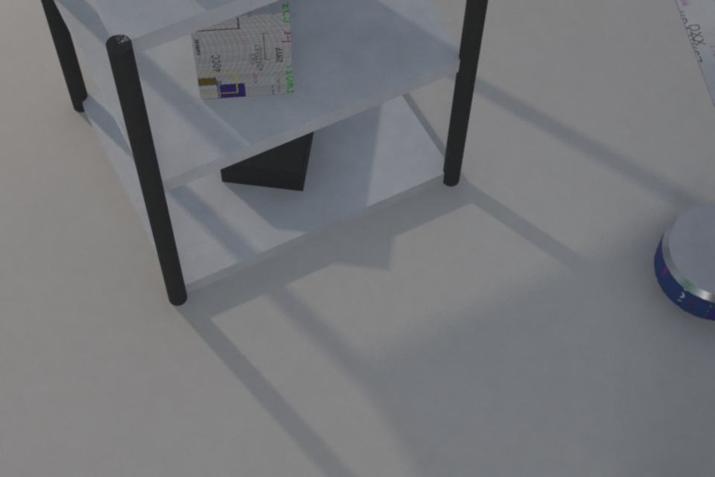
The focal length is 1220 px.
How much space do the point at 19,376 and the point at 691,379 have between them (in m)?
0.48

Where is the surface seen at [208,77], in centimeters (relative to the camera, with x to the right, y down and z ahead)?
(-9.6, -10.3, 78.3)

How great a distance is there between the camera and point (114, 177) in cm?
94.9

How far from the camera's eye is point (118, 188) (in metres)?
0.94

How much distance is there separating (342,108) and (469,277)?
18.3 cm

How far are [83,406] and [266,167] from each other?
8.57 inches

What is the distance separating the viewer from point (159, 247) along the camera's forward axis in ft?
2.70

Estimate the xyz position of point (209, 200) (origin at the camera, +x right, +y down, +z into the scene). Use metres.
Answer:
(-0.112, -0.029, 0.925)

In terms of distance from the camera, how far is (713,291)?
0.87 m

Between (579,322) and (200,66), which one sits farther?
(579,322)

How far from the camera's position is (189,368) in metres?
0.87

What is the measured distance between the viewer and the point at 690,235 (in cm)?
89.1

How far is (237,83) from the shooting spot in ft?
2.59

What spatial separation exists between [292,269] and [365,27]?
191mm

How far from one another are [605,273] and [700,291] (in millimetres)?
75

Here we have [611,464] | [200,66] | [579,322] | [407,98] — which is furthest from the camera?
[407,98]

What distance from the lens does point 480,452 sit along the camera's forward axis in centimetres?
83.9

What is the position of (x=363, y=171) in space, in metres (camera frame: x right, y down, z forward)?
(0.005, -0.052, 0.941)

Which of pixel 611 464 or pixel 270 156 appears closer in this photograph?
pixel 611 464

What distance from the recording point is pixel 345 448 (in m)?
0.84

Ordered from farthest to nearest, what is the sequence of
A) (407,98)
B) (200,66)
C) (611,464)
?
(407,98), (611,464), (200,66)

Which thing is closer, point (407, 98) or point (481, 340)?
point (481, 340)

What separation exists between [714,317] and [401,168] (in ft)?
0.85
